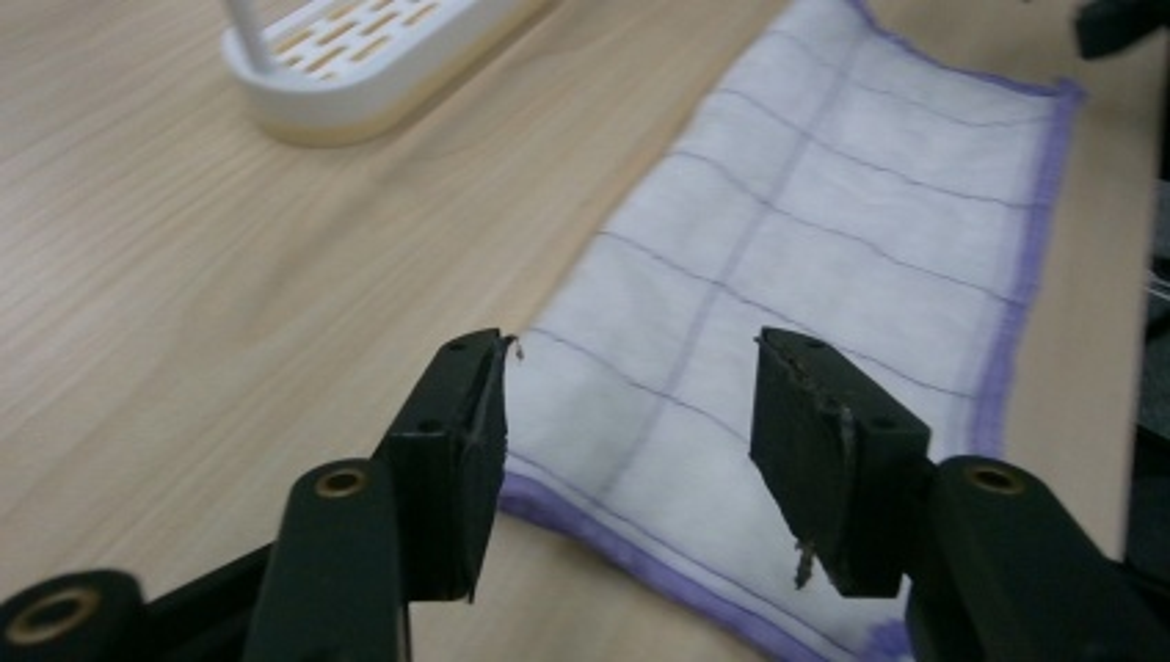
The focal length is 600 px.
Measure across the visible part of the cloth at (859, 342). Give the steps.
Real size ~ 13.8 cm
Opposite edges: (606, 229), (1001, 405)
Size in the image = sqrt((1001 - 606)**2 + (405 - 229)**2) = 432 px
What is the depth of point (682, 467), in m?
0.17
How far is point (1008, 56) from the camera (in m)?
0.29
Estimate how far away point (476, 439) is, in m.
0.08
